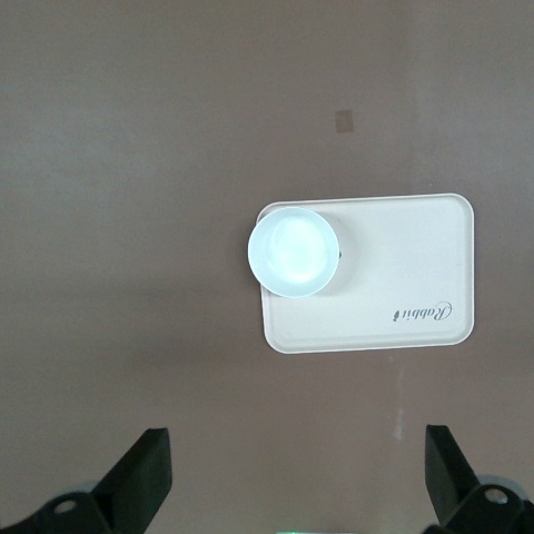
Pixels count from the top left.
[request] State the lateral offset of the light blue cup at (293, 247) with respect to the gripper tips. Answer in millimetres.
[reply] left 37
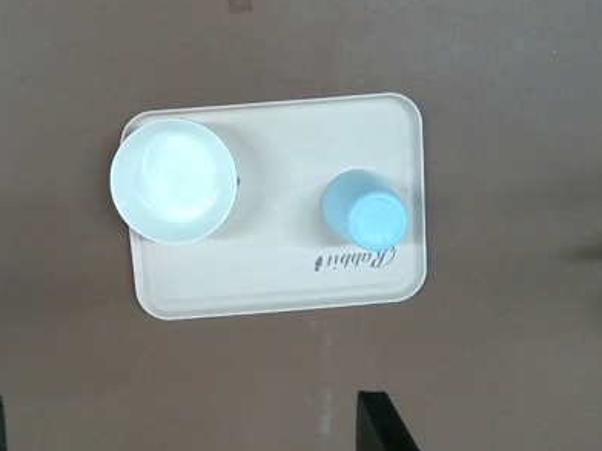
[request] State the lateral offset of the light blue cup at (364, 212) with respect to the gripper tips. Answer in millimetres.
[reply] right 137
